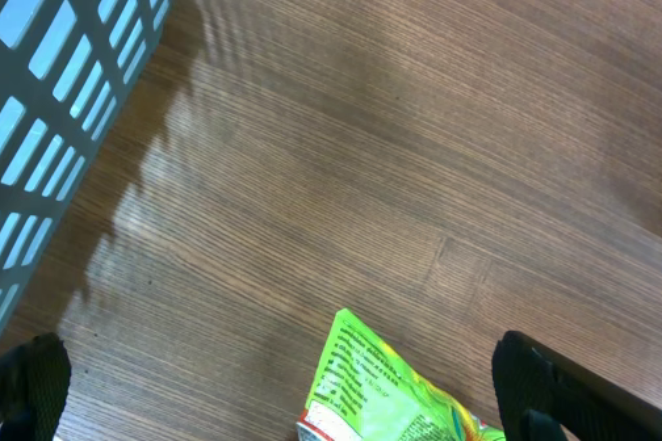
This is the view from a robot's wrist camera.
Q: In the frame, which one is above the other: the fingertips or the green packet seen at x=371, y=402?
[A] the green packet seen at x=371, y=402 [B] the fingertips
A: B
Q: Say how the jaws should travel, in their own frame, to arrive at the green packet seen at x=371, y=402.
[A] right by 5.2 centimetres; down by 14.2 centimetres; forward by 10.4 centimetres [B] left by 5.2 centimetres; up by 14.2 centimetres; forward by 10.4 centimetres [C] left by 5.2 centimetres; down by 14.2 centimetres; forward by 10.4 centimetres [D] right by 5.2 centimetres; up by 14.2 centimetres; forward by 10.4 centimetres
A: A
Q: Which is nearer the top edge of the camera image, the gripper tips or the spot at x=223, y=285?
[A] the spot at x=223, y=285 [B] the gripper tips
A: A
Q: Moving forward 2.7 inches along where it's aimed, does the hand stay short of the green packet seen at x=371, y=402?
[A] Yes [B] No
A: A
